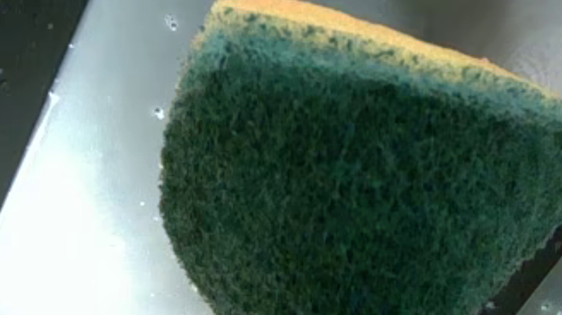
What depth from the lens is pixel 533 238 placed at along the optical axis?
0.236 ft

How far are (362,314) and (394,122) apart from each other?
0.080 feet

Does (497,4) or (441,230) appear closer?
(441,230)

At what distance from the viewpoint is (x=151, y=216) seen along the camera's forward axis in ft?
0.738

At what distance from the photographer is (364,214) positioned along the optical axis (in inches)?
2.68

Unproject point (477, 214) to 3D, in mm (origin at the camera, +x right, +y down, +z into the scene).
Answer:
(25, 7, 69)

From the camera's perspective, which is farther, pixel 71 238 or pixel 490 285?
pixel 71 238

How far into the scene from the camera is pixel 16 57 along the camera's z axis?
0.187 meters

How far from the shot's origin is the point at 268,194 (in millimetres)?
71

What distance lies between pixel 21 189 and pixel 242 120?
0.184m

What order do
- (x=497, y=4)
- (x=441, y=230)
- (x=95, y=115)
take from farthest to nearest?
1. (x=95, y=115)
2. (x=497, y=4)
3. (x=441, y=230)

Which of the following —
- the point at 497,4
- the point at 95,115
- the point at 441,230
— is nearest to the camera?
the point at 441,230

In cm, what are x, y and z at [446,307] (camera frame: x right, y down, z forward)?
(2.2, 2.0, 7.0)

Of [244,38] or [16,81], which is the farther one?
[16,81]

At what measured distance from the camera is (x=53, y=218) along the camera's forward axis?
229 mm

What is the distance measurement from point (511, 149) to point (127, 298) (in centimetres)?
20.0

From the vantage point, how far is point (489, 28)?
0.190 m

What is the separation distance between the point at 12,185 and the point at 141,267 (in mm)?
58

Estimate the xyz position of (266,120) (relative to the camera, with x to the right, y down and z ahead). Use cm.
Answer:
(-0.2, -0.4, 7.0)

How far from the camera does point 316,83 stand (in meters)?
0.068

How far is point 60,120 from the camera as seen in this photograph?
0.218 m

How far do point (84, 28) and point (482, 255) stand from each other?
177 millimetres
